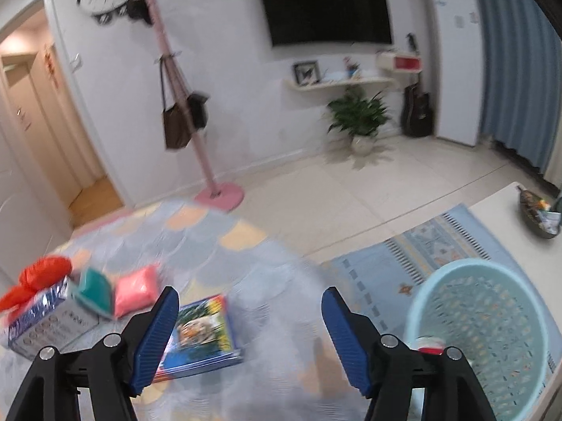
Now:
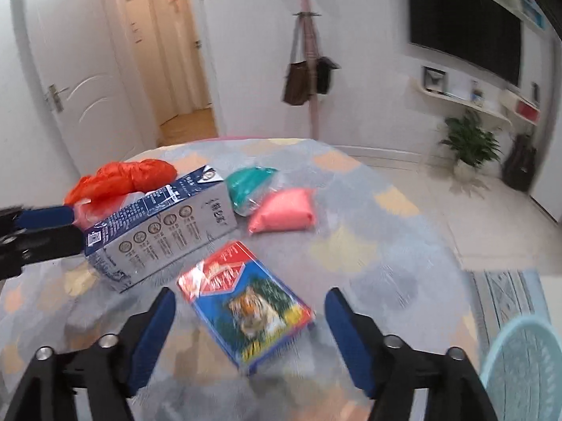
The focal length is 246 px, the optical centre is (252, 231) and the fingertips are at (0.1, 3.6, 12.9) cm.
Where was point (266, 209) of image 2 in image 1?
[119, 297]
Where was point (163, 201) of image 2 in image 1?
[42, 309]
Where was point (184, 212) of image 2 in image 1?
[52, 319]
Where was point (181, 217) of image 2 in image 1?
[52, 322]
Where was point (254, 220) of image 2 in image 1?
[116, 308]
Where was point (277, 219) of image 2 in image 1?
[129, 303]
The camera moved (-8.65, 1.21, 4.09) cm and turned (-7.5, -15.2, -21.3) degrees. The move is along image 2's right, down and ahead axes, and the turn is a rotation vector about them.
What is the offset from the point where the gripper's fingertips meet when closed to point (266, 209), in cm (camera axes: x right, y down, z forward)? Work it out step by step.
Same point in image 1: (119, 297)
Lens distortion: too large to triangulate
Depth ≈ 21.0 cm
Right of the camera = (x - centre x) · depth / focal length = (266 - 252) · 21.0 / 246 = 1.2 cm
Down from the camera = (y - centre y) · depth / focal length = (209 - 231) · 21.0 / 246 = -1.9 cm
From the fingertips = (right, down, depth) - fingertips = (1.2, -1.9, 21.0) - (0.1, 3.6, 12.9) = (1.1, -5.5, 8.1) cm
Between the fingers? no
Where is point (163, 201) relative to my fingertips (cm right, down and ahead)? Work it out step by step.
Same point in image 1: (42, 309)
Lens distortion: too large to triangulate
Depth ≈ 18.5 cm
Right of the camera ≈ -7.1 cm
Down from the camera ≈ -2.4 cm
From the fingertips = (right, down, depth) - fingertips = (-7.1, -2.4, 18.5) - (0.1, 3.6, 12.9) = (-7.2, -6.0, 5.6) cm
Between the fingers? no
